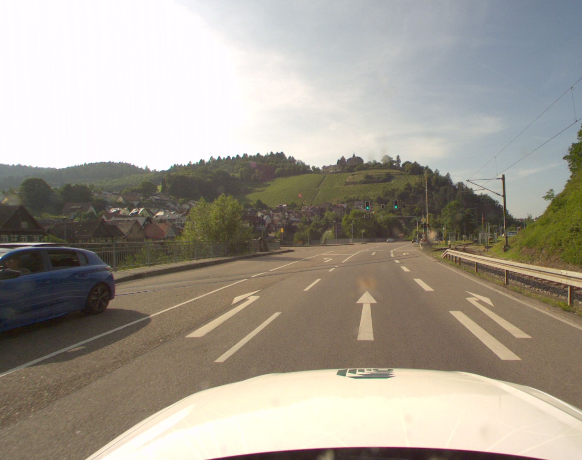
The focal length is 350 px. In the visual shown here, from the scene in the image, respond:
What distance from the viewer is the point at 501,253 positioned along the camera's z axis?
31.4m

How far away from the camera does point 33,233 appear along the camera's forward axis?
270 feet

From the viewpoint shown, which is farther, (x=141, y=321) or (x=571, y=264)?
(x=571, y=264)

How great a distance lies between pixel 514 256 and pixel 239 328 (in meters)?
26.6

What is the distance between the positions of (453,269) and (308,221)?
4956 cm

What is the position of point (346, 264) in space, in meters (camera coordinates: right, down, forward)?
(3.59, 2.11, 21.27)

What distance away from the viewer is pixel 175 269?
58.0 feet

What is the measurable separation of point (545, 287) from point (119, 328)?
11017 millimetres

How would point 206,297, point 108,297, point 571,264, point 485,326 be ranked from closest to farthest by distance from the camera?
1. point 485,326
2. point 108,297
3. point 206,297
4. point 571,264

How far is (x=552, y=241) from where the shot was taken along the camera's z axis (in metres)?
19.3

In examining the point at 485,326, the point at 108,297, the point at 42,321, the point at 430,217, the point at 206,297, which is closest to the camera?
the point at 485,326

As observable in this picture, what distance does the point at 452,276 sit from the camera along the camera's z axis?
1310cm

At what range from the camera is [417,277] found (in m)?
13.0

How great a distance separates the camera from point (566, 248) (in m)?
17.4

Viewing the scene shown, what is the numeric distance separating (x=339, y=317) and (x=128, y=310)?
16.0 ft

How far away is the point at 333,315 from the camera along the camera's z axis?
700 centimetres

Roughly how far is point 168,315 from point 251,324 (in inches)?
87.2

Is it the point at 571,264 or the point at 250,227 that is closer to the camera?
the point at 571,264

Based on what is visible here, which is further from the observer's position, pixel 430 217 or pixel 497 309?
pixel 430 217

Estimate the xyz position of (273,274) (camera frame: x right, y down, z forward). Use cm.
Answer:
(-64, 195, 1581)

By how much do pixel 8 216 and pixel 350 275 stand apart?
84766mm

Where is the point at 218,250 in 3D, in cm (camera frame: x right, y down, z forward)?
(-486, 149, 2626)

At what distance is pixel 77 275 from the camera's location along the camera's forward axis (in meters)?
7.51
